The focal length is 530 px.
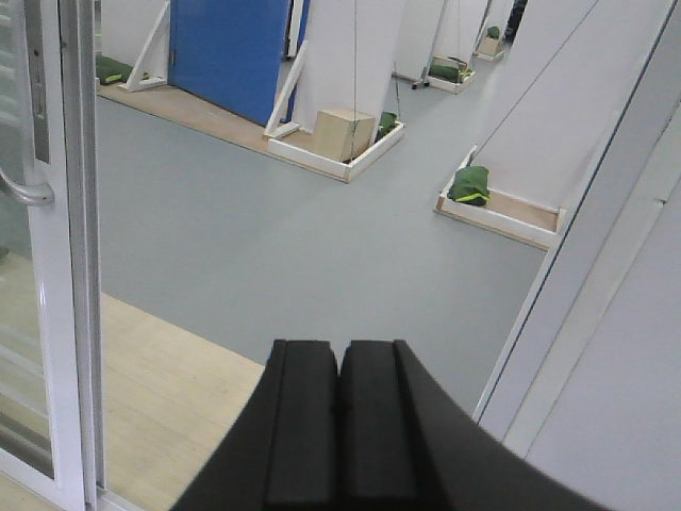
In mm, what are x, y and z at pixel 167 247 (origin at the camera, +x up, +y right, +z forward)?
(-44, -661, 2047)

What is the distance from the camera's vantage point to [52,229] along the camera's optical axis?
2.525 feet

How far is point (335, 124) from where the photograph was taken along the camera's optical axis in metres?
2.927

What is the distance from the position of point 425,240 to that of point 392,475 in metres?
2.466

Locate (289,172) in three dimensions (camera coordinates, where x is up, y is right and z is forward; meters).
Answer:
(0.350, -0.267, 2.907)

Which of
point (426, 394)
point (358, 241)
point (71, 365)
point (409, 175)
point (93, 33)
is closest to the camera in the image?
point (426, 394)

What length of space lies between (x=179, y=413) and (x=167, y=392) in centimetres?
8.2

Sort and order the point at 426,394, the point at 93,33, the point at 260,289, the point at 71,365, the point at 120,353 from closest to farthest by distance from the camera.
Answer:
the point at 426,394 < the point at 93,33 < the point at 71,365 < the point at 120,353 < the point at 260,289

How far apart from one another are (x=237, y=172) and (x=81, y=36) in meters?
2.131

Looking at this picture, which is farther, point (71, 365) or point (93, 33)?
point (71, 365)

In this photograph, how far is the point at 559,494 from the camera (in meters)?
0.068

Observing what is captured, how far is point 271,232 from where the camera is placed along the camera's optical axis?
2.301 meters

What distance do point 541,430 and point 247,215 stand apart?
1931 millimetres

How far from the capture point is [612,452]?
57.6cm

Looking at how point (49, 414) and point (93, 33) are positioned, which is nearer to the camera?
point (93, 33)

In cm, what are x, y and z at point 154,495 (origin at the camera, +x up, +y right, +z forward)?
(-57.1, -40.3, 116.8)

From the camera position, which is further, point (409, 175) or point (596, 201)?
point (409, 175)

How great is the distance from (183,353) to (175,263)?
19.84 inches

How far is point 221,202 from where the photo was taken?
2450 mm

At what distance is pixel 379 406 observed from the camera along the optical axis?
0.090 meters

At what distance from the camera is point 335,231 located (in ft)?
7.914

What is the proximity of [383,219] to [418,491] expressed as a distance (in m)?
2.556

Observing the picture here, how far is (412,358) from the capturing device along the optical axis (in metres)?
0.108
